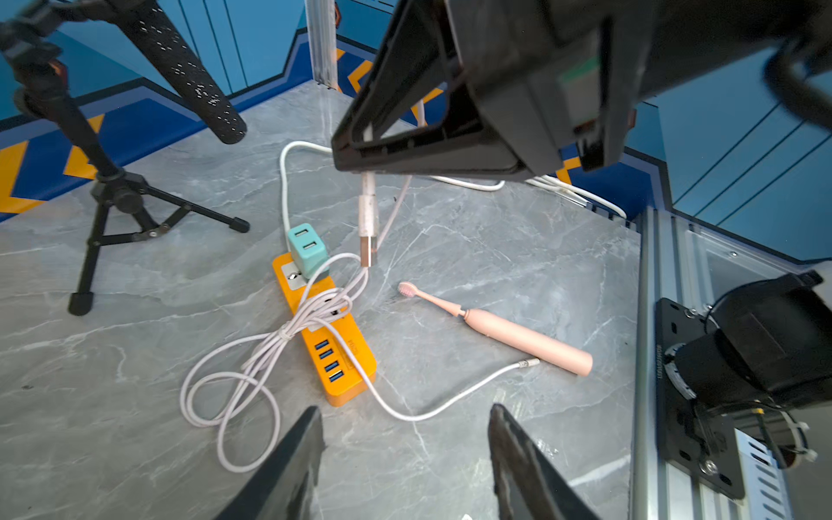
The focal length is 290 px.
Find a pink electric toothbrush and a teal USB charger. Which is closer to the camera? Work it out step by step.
Pink electric toothbrush: pixel (547, 349), depth: about 31.4 cm
Teal USB charger: pixel (307, 248), depth: about 28.0 cm
Depths: 28.0 < 31.4
Closer: teal USB charger
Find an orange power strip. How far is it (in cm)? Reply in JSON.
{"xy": [342, 381], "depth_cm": 25.6}
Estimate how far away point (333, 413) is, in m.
0.267
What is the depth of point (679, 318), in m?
0.374
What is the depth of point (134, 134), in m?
0.439
